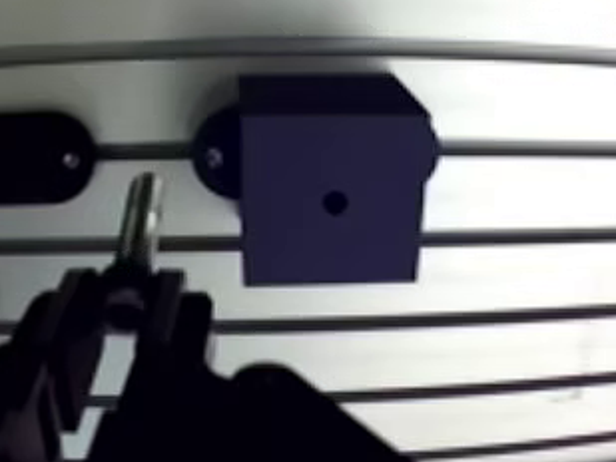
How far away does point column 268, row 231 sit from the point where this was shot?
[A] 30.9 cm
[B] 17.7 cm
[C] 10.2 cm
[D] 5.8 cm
[A] 30.9 cm
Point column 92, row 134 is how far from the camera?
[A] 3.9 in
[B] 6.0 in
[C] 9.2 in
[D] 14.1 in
[D] 14.1 in
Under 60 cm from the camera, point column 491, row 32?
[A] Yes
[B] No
[A] Yes
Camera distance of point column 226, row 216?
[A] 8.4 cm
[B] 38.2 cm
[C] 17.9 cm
[B] 38.2 cm
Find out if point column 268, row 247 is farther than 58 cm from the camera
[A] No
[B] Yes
[A] No
